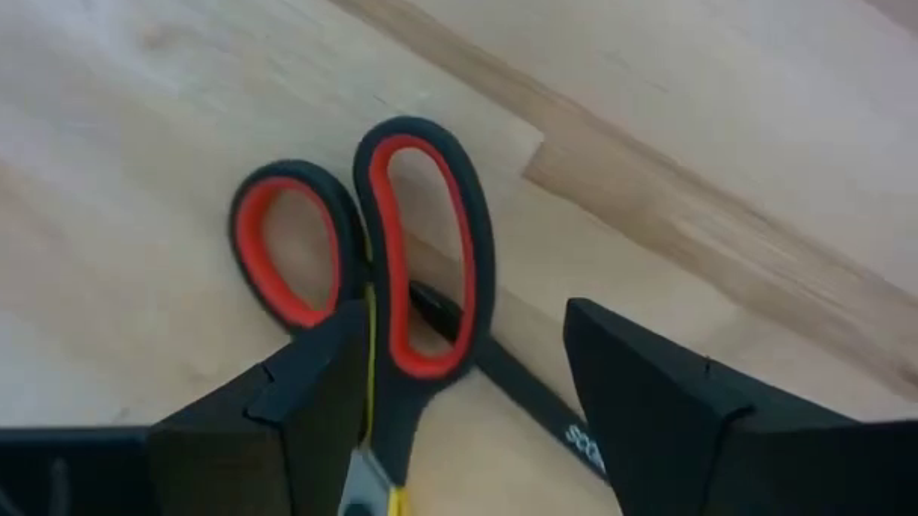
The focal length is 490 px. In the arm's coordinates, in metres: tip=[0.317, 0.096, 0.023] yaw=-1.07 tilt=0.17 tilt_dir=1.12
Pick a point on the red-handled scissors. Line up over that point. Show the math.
Red-handled scissors: pixel (388, 260)
Going straight down, the gripper lands at: (480, 308)
Gap right in the image ≈ -0.023 m
Gap up in the image ≈ 0.012 m
Image right, in the arm's axes = (cos(yaw), sin(yaw)) = (cos(-1.07), sin(-1.07)) = (0.480, -0.877)
Image up, in the arm's axes = (-sin(yaw), cos(yaw)) = (0.877, 0.480)
Move = gap right · image right + gap up · image up = -0.023 · (0.480, -0.877) + 0.012 · (0.877, 0.480) = (-0.001, 0.026) m
Goal = tip + move = (0.317, 0.096) + (-0.001, 0.026) = (0.316, 0.122) m
Distance to move = √((-0.001)² + 0.026²) = 0.026 m
Lined up already (within 0.02 m)? 0.026 ≥ 0.02, so no
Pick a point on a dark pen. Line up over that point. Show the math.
Dark pen: pixel (526, 403)
Going straight down, the gripper lands at: (480, 308)
Gap right in the image ≈ 0.014 m
Gap up in the image ≈ -0.029 m
Image right, in the arm's axes = (cos(yaw), sin(yaw)) = (cos(-1.07), sin(-1.07)) = (0.480, -0.877)
Image up, in the arm's axes = (-sin(yaw), cos(yaw)) = (0.877, 0.480)
Move = gap right · image right + gap up · image up = 0.014 · (0.480, -0.877) + (-0.029) · (0.877, 0.480) = (-0.019, -0.026) m
Goal = tip + move = (0.317, 0.096) + (-0.019, -0.026) = (0.298, 0.070) m
Distance to move = √((-0.019)² + (-0.026)²) = 0.032 m
Lined up already (within 0.02 m)? 0.032 ≥ 0.02, so no
